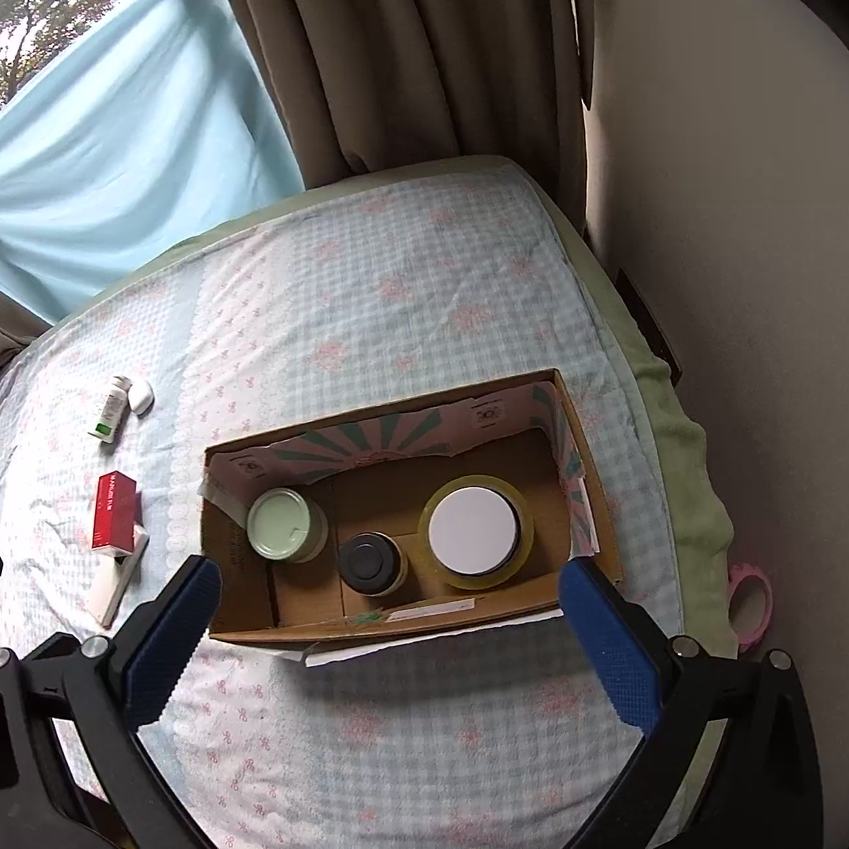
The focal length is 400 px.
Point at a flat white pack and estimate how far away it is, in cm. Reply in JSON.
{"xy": [116, 588], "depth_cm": 41.7}
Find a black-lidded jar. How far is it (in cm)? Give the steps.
Location: (368, 562)
Opposite edges: (353, 536), (390, 593)
Size in the image = sqrt((390 - 353)^2 + (593 - 536)^2) = 68 px
Physical size ≈ 5.7 cm
Depth = focal length * physical size / size in the image = 400 * 5.7 / 68 = 33.5 cm
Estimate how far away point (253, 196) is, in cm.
84.4
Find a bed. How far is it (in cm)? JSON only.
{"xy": [387, 294], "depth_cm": 48.3}
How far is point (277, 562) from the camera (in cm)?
39.0
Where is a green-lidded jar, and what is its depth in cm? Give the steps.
Location: (283, 516)
Opposite edges: (251, 507), (321, 550)
Size in the image = sqrt((321 - 251)^2 + (550 - 507)^2) = 82 px
Physical size ≈ 8.0 cm
Depth = focal length * physical size / size in the image = 400 * 8.0 / 82 = 39.0 cm
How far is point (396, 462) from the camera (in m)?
0.397
